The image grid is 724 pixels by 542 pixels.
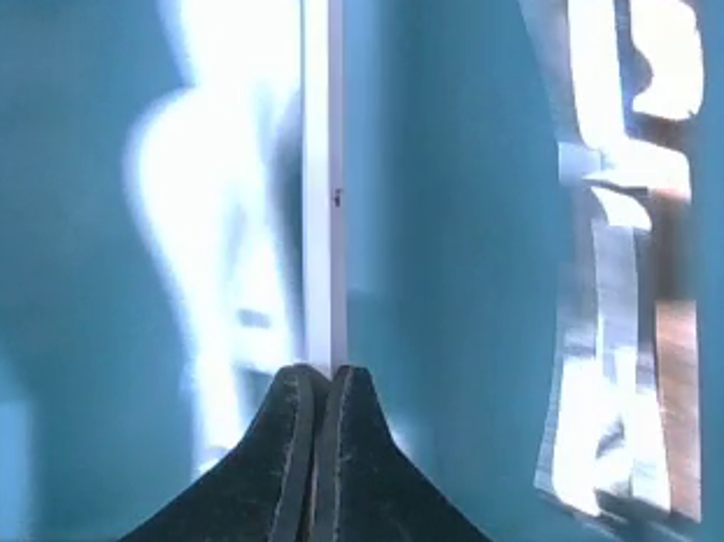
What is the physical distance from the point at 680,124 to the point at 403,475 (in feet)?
0.622

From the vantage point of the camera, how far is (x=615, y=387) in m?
0.257

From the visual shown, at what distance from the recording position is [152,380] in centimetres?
30.5

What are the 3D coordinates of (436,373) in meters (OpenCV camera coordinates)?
(0.022, 0.030, 0.271)

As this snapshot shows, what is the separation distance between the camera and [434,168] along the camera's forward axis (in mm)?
265

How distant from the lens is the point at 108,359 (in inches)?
11.78

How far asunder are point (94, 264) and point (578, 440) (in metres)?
0.162

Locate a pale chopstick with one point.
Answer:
(322, 124)

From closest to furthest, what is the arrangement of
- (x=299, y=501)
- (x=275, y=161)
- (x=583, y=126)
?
1. (x=299, y=501)
2. (x=583, y=126)
3. (x=275, y=161)

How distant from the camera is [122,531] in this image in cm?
29.7

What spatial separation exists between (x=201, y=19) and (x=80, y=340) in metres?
0.110

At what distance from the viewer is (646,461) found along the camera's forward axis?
0.253 metres

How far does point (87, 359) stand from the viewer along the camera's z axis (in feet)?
0.962

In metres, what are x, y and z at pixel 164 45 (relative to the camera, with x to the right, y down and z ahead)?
(-0.066, -0.075, 0.302)

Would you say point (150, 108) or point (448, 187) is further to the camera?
point (150, 108)

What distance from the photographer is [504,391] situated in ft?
0.873

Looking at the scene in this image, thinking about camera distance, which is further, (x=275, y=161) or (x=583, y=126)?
(x=275, y=161)

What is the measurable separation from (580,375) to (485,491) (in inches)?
1.71
